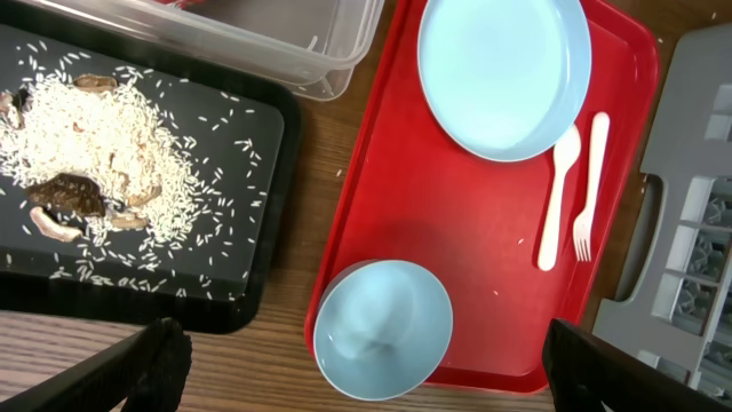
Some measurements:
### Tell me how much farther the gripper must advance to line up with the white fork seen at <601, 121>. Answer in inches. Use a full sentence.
The white fork seen at <601, 121> lies ahead of the gripper tips, along the gripper axis, by 12.4 inches.

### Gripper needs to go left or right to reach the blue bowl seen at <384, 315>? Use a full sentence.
To reach the blue bowl seen at <384, 315>, the hand has to go right.

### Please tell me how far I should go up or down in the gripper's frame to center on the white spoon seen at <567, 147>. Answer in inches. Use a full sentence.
In the gripper frame, the vertical correction needed to align with the white spoon seen at <567, 147> is 1.5 inches down.

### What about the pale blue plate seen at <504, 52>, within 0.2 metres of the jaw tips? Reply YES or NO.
NO

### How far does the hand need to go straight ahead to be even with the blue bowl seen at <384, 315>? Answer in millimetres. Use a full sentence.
Projected onto the approach axis, the distance from the fingertips to the blue bowl seen at <384, 315> comes to 196 millimetres.

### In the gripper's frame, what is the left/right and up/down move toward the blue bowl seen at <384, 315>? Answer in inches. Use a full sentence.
In gripper coordinates, pointing the fingers straight at the blue bowl seen at <384, 315> calls for a shift of 0.7 inches to the right and 6.7 inches down.

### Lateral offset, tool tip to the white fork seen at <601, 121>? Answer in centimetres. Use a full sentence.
The TCP must translate sideways to align with the white fork seen at <601, 121>, by 24.5 centimetres to the right.

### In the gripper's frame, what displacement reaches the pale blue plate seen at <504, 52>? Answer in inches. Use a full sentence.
The TCP reaches the pale blue plate seen at <504, 52> after a tool-frame translation of 5.1 inches to the right, 2.0 inches up and 12.1 inches forward.

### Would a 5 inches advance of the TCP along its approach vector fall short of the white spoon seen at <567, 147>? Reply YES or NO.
YES

